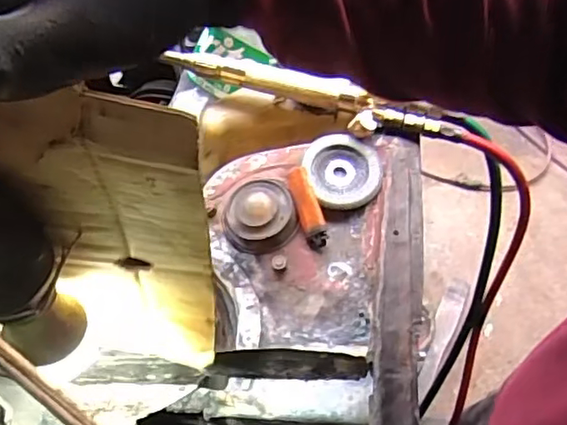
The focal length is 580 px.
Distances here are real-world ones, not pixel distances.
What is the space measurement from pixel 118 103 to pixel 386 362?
0.332 metres

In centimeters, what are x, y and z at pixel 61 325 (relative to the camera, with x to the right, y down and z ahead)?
(-13.6, 6.9, 35.7)

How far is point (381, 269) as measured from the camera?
52.2 cm

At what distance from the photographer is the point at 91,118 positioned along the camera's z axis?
0.238m

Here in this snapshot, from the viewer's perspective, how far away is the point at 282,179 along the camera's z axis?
0.605 meters

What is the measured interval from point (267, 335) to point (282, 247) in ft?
0.280

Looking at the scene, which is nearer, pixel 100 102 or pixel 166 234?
pixel 100 102

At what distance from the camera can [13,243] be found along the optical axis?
0.281m

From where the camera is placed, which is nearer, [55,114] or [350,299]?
[55,114]

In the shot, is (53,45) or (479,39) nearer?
(53,45)

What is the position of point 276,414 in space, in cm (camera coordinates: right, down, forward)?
(-0.6, 18.3, 52.9)

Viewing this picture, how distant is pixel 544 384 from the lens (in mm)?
393

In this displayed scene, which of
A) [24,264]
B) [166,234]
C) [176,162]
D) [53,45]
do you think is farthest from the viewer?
[166,234]

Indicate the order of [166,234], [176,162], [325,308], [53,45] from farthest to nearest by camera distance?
[325,308] > [166,234] > [176,162] > [53,45]

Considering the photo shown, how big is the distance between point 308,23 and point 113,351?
1.052 ft

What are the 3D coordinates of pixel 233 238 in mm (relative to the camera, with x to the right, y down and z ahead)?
(-50, 26, 578)

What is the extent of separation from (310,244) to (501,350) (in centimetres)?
119.6

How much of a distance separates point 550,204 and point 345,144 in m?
1.564

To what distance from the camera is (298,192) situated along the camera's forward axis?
0.575m

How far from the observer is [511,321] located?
1.596m

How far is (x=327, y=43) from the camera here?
0.303 metres

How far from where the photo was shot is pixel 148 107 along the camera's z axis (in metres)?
0.228

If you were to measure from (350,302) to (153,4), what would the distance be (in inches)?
14.73
